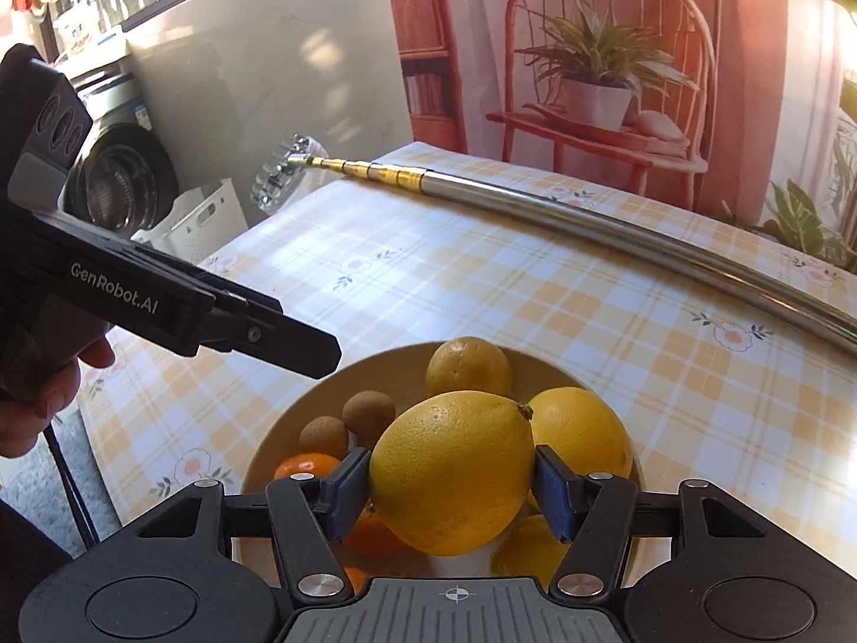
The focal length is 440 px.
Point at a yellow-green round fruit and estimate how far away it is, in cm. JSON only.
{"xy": [450, 469], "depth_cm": 11.3}
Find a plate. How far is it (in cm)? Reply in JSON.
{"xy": [395, 372], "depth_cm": 26.1}
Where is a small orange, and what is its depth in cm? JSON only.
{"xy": [372, 538], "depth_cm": 18.8}
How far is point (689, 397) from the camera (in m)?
0.245
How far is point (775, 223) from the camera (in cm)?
55.8
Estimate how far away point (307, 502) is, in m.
0.083
